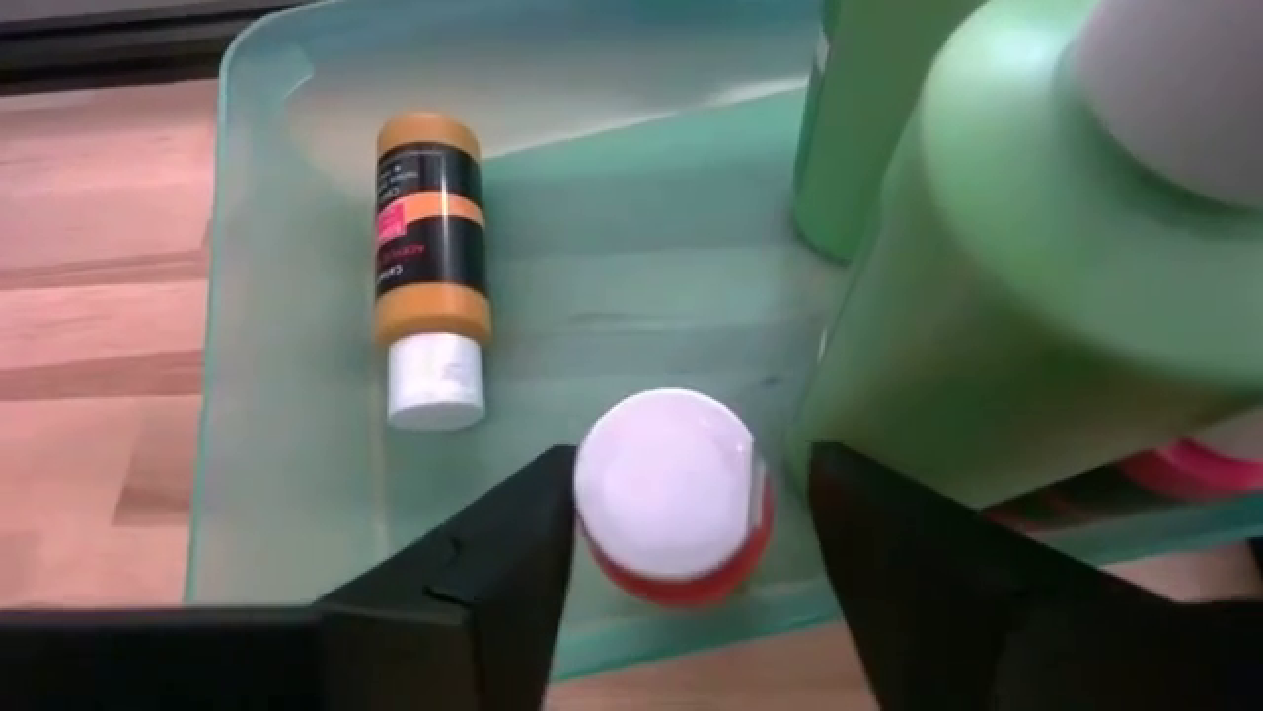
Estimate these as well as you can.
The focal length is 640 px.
(1) I'm curious how long the orange bottle is. Give it in millimeters. Answer in JSON.
Solution: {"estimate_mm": 101}
(2) what is distance of the orange bottle to the camera
Give it in millimeters. Answer in JSON.
Solution: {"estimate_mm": 180}
(3) How wide must the gripper open to fit around the orange bottle, in millimeters? Answer in JSON.
Solution: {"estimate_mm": 30}
(4) How about the white cap seen at x=437, y=403, does it exceed 11 millimeters across? Answer in JSON.
Solution: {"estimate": true}
